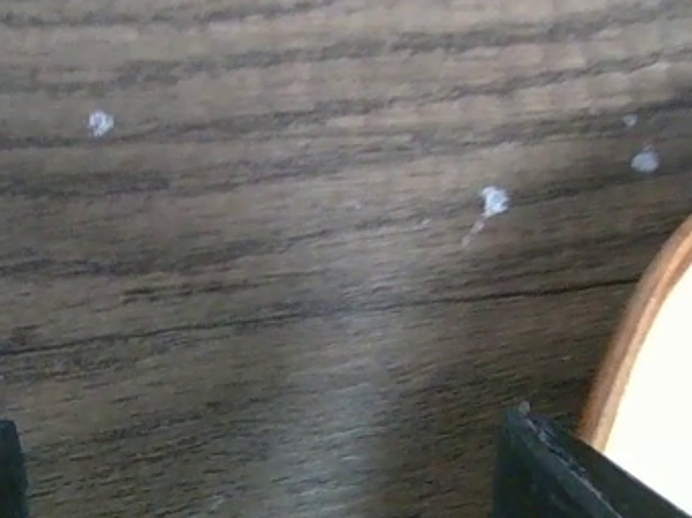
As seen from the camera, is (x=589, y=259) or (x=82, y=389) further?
(x=589, y=259)

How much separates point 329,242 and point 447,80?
3.7cm

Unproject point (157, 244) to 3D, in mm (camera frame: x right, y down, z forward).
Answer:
(-30, -2, 123)

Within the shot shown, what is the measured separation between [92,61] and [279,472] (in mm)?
71

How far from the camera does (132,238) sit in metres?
0.121

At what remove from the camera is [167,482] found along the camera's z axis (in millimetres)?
121

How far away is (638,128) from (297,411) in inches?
3.27

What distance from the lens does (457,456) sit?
13.8cm

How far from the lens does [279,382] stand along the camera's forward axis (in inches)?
5.04

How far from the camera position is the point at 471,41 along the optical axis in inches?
5.65

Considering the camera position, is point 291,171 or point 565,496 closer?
point 565,496

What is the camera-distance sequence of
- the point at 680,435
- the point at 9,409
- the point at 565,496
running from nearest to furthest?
the point at 565,496
the point at 9,409
the point at 680,435

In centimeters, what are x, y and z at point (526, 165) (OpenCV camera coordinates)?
(3.2, -1.7, 14.6)

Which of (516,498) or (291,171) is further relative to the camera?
(291,171)

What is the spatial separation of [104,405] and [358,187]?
0.053 m

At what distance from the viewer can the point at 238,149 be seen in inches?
5.03

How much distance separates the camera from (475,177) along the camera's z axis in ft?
0.466

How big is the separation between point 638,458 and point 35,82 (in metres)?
0.108

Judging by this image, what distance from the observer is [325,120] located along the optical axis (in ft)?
0.437

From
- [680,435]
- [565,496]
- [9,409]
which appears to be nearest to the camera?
[565,496]

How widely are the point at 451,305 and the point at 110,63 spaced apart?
0.069 m

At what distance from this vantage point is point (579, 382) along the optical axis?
0.479ft

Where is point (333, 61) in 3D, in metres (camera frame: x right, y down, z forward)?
(-0.002, -0.034, 0.134)
